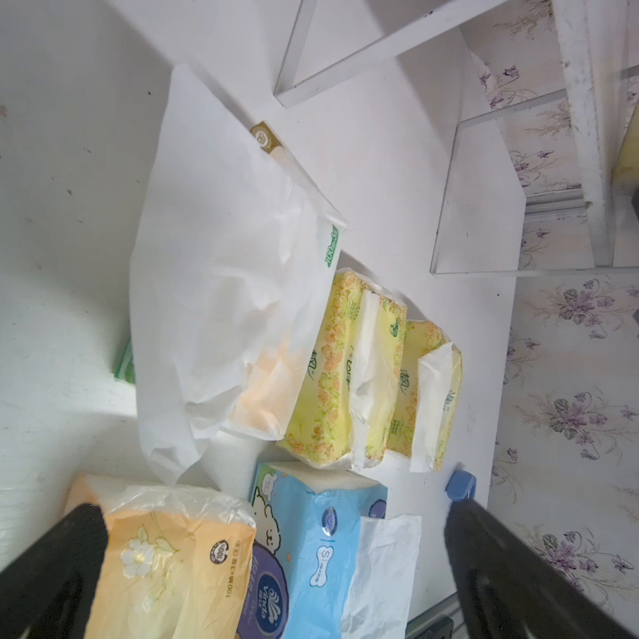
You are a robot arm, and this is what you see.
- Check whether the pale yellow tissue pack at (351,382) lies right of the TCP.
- Yes.
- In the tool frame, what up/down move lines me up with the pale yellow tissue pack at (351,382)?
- Down: 0.063 meters.
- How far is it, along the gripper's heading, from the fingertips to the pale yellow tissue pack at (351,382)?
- About 0.139 meters.
